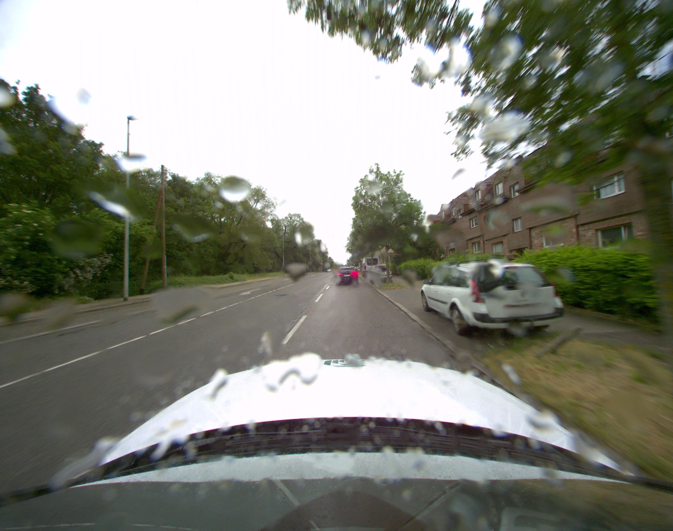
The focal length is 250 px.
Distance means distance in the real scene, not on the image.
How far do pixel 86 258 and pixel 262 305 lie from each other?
11700 mm

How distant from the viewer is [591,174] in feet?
9.31

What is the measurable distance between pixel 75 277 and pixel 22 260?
7.20ft

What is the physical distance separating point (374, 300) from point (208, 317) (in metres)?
6.33

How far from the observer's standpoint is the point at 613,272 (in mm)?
5586

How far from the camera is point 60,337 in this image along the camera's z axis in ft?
19.2

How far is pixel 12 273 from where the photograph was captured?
1026 centimetres

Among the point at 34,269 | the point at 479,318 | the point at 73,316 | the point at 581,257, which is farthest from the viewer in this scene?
the point at 34,269

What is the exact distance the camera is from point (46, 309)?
11.2 metres

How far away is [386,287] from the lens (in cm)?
1572

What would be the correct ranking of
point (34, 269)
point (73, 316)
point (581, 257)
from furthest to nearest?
1. point (34, 269)
2. point (73, 316)
3. point (581, 257)

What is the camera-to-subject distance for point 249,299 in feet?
38.6

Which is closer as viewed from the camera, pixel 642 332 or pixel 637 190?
pixel 637 190

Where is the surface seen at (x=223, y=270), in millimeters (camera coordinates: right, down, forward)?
(-22977, 1256, 49057)

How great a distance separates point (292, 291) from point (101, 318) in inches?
334

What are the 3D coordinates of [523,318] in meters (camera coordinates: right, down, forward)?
(3.25, 0.96, 4.49)

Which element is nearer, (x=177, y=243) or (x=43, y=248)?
(x=43, y=248)

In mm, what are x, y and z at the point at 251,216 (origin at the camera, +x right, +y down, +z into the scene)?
(-14833, -7770, 41915)

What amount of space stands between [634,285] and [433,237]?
21.8 meters

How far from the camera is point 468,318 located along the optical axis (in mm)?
4962

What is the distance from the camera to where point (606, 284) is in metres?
5.73

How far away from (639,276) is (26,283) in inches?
804

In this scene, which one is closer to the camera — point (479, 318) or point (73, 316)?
point (479, 318)
